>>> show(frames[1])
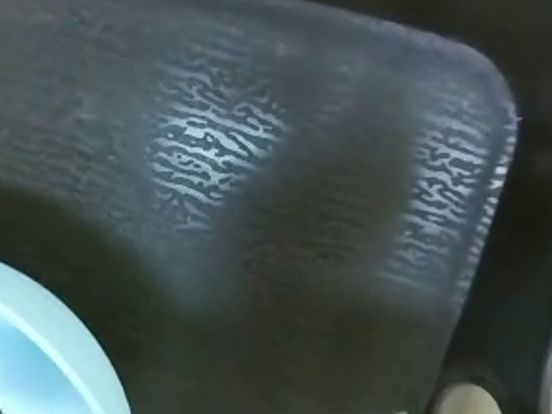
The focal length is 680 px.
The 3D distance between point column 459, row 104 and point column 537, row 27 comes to 3.0 centimeters.
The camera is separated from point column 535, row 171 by 16.3 centimeters.
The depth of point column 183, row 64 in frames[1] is 16.7 centimeters.
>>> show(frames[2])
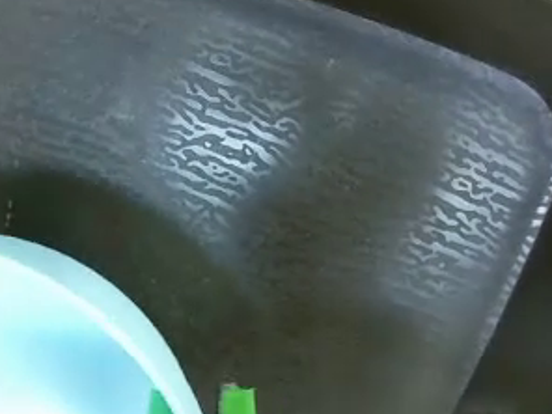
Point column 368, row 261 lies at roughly 17.0 centimeters from the camera.
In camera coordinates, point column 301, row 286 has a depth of 17.3 centimeters.
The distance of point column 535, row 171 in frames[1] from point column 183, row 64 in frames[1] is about 9.2 centimeters.
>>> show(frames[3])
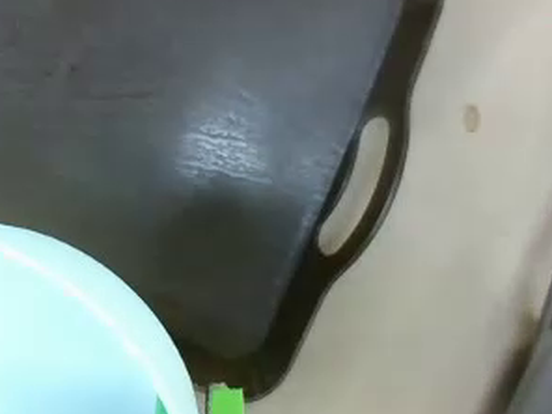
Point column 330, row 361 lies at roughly 40.6 centimeters from the camera.
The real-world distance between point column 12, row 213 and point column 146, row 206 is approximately 8.9 centimeters.
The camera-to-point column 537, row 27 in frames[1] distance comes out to 14.5 centimeters.
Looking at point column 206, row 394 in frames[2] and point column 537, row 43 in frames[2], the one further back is point column 206, row 394 in frames[2].
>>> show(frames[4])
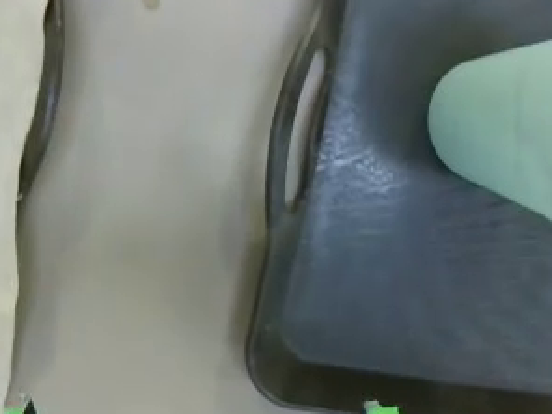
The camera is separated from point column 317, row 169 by 35.6 centimeters.
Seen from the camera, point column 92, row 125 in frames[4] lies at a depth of 33.8 centimeters.
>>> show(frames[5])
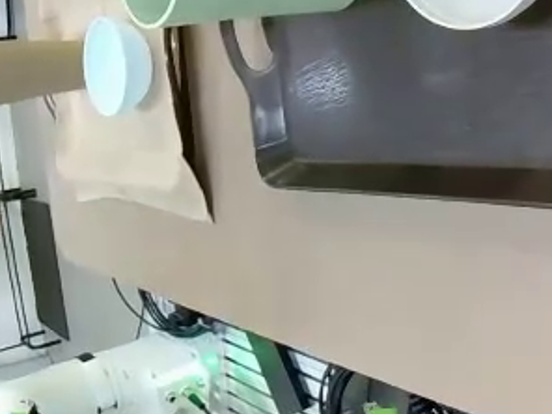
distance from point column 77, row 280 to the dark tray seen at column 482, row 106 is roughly 366.7 centimeters
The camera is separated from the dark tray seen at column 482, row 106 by 42.3 centimeters.
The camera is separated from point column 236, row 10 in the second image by 15.7 centimeters.
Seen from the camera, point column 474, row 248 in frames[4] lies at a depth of 37.6 centimeters.
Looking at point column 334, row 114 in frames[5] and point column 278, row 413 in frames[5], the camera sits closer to point column 334, row 114 in frames[5].
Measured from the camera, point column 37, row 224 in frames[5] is 424.0 centimeters away.
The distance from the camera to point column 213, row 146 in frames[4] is 35.0 centimeters.
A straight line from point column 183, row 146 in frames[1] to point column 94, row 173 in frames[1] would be 2.5 centimeters long.
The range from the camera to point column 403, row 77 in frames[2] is 15.9 centimeters.
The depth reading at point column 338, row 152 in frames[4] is 35.6 centimeters.
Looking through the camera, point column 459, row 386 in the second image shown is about 17.7 centimeters away.
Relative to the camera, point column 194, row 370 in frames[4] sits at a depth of 36.8 centimeters.
